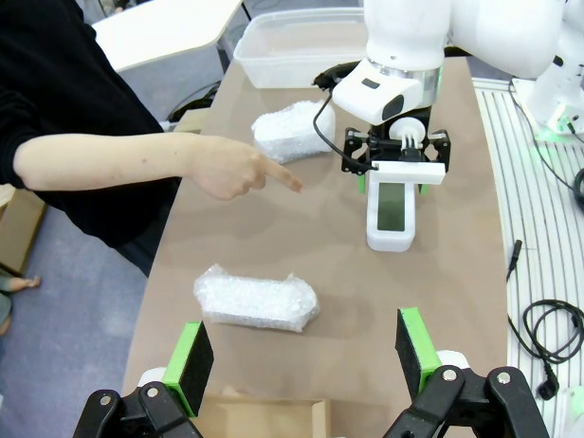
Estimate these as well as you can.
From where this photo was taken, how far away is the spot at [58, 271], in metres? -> 1.848
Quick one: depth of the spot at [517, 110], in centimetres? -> 76.3
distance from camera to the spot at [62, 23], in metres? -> 0.452
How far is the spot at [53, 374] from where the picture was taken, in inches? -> 59.5
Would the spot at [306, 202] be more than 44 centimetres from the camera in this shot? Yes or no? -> yes
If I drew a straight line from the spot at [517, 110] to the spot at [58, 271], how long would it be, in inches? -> 96.8
